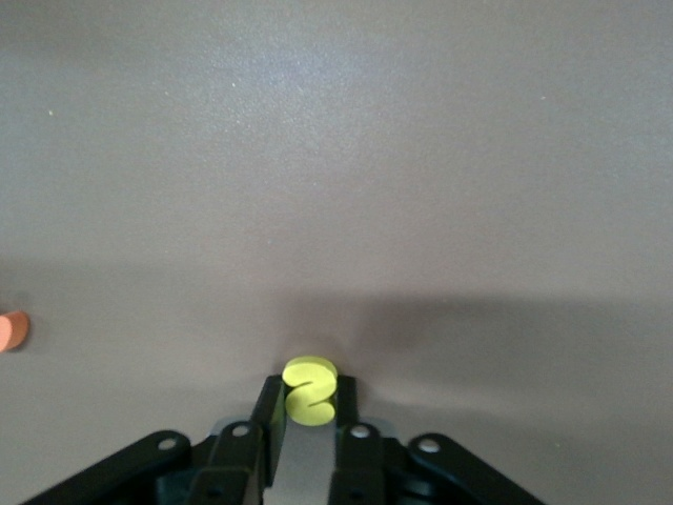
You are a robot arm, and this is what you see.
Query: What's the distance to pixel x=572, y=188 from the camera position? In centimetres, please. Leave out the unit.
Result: 14.3
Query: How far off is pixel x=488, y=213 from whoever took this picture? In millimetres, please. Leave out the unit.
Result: 146
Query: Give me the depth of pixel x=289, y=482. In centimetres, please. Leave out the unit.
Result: 16.5
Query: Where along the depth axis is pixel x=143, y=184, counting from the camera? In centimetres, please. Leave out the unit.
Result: 15.7
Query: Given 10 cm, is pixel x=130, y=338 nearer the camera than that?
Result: No.
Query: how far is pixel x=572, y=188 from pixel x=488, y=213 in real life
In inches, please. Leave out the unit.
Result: 1.2
